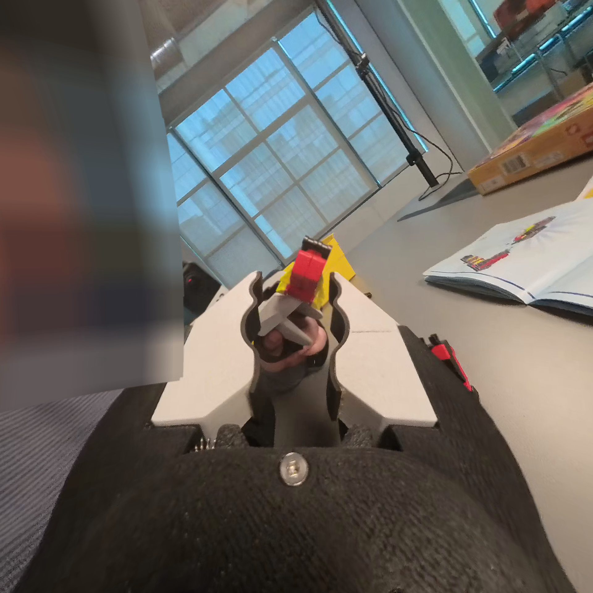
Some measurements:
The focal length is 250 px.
Q: Give the depth of the point at x=312, y=23 relative to the camera. Measure in centimetres. No need to be exact.
A: About 281 cm.
Q: The point at x=435, y=56 — depth? Measure in centimetres. No need to be exact.
A: About 248 cm.
Q: In this image, is the point at x=126, y=419 over 3.4 cm away from the camera? Write 1 for yes and 0 for no.
A: 1
Q: Between the point at x=312, y=23 and the point at x=257, y=289, how far is it? Measure in centimetres. No need to be exact.
A: About 409 cm.
Q: From the camera, how far is the point at x=389, y=169? Measure in centimetres. No need to be exact.
A: About 308 cm.
